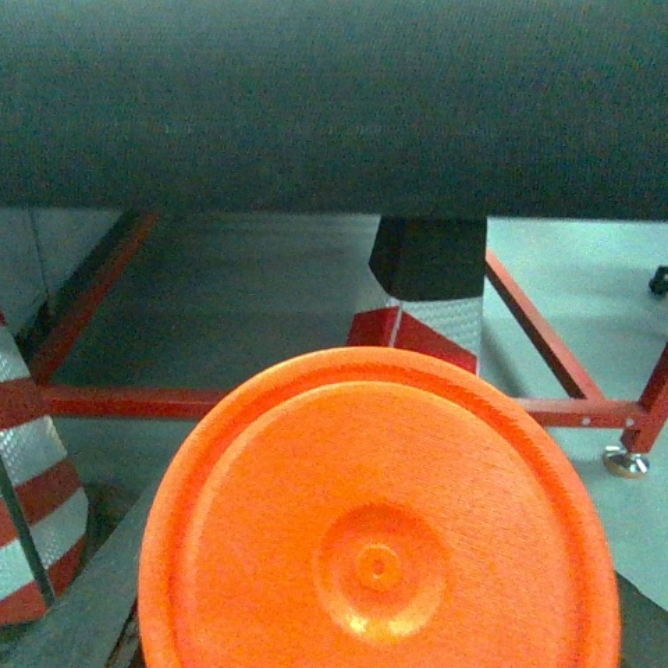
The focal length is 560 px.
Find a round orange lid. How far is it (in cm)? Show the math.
Pixel: (369, 511)
Edges: (153, 507), (592, 507)
Apparent size = 592 − 153 = 439 px
Real size ≈ 4.9 cm
Depth = focal length × real size ÷ apparent size = 560 × 4.9 ÷ 439 = 6.3 cm
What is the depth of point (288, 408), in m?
0.06
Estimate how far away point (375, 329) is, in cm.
62.5
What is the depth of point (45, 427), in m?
0.72
